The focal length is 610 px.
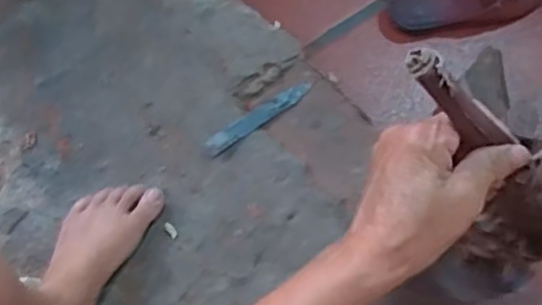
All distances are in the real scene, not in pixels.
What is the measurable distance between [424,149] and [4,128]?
1.655 feet

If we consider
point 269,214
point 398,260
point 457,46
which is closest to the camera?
point 398,260

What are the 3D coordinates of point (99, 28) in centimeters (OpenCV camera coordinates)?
(-20.7, -14.9, 70.3)

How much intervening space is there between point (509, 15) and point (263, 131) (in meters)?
0.37

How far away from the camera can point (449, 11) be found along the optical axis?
0.81m

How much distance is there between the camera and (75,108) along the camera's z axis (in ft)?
2.23

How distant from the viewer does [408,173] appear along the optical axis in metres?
0.36

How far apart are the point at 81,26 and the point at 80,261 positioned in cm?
28.9

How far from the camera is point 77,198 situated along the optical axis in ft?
2.17

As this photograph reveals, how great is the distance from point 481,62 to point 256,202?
1.081 feet

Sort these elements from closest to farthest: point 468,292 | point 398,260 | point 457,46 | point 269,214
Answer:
point 398,260 < point 468,292 < point 269,214 < point 457,46

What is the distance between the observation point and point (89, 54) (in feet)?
2.29

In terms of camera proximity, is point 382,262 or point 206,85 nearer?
point 382,262

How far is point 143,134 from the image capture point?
26.68 inches

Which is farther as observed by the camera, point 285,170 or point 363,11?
point 363,11

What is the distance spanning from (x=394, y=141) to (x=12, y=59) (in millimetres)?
507

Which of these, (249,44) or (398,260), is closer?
(398,260)

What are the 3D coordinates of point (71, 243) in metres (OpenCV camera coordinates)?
(-0.207, 0.095, 0.611)

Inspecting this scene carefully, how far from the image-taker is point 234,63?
0.69 m

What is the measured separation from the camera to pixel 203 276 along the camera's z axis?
644 mm

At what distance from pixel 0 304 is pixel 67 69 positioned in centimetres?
40.9

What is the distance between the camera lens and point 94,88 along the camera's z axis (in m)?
0.69

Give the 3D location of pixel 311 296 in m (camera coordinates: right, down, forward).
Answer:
(0.022, 0.082, 0.356)
